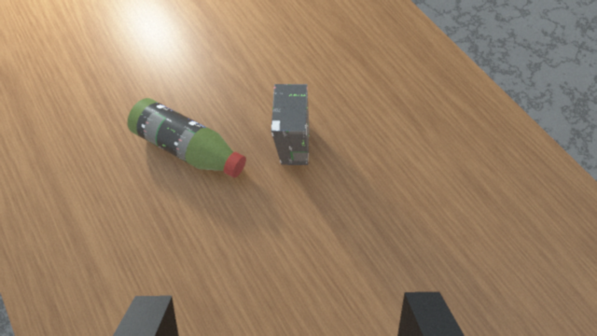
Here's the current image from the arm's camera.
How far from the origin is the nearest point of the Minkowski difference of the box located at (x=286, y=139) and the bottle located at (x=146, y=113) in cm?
4

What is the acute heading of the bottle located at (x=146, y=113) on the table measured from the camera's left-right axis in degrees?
29

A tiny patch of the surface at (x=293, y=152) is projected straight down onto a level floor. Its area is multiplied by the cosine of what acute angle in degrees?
90

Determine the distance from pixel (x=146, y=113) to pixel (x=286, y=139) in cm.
19

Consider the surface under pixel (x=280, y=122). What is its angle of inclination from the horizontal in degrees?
0

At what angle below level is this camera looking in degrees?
71

